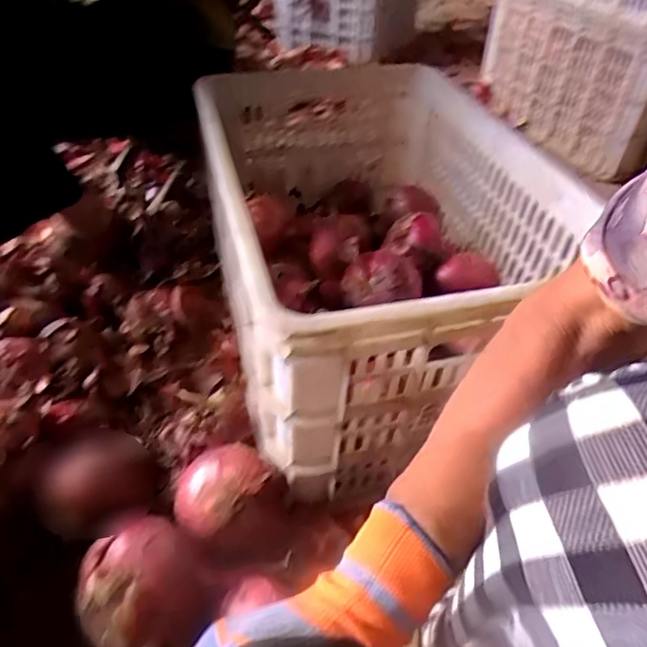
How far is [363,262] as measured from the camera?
0.60 meters

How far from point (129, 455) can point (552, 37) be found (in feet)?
3.96

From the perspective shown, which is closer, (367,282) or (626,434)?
(626,434)

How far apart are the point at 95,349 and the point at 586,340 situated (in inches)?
22.42

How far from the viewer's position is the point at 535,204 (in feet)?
1.88

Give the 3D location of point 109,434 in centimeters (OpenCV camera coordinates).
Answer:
(-22.7, 11.8, 54.8)

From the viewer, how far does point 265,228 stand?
696mm

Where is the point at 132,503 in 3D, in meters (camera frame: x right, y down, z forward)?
(-0.201, 0.189, 0.543)

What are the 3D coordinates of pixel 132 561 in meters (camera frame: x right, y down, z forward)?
(-0.158, 0.197, 0.427)

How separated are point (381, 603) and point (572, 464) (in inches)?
5.23

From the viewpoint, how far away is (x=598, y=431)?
0.490ft

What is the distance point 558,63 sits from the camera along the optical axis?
1.15 m

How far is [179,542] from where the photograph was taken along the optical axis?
447 millimetres

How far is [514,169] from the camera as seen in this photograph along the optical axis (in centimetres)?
60.2

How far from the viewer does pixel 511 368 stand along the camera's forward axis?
283mm

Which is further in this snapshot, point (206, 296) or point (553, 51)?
point (553, 51)

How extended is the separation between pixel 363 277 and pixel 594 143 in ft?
2.70

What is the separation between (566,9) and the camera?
42.51 inches

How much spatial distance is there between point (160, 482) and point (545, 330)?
456 millimetres

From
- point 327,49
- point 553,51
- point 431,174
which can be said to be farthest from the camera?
point 327,49

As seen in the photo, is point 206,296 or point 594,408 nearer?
point 594,408

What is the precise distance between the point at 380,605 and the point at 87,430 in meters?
0.41

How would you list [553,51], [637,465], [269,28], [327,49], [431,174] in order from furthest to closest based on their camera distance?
[269,28] → [327,49] → [553,51] → [431,174] → [637,465]
